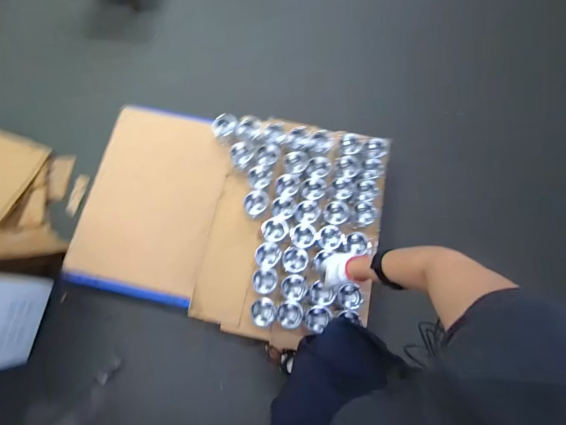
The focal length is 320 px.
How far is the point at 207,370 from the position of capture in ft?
4.498

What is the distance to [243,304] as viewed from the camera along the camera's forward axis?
1.233 meters

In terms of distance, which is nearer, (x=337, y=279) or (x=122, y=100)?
(x=337, y=279)

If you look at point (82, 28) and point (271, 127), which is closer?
point (271, 127)

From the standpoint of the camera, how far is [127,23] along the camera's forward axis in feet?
5.796

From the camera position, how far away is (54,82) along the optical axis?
1694 millimetres

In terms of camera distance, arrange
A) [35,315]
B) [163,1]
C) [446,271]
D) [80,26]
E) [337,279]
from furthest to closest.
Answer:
[163,1] > [80,26] > [35,315] > [337,279] > [446,271]

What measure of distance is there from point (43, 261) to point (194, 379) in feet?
2.637

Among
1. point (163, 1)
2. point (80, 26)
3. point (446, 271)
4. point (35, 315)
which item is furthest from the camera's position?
point (163, 1)

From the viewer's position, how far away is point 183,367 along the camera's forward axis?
4.455ft

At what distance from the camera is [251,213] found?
1.260 meters

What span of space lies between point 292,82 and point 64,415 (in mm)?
2146

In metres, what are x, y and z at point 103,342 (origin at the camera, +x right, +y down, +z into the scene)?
(-0.751, 0.545, 1.260)

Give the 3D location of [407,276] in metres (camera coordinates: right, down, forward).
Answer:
(0.185, 0.095, 0.496)

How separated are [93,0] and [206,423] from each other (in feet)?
7.141

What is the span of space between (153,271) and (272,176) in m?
1.019

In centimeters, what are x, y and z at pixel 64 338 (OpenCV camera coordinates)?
(-91.9, 53.1, 124.7)

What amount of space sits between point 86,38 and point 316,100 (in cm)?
140.0

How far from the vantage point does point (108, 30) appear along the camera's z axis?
1.713 meters

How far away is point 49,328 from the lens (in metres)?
1.243

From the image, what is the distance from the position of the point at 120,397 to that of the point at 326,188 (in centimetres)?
121.7

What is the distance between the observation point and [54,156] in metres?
1.487

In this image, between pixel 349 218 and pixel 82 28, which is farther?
pixel 82 28
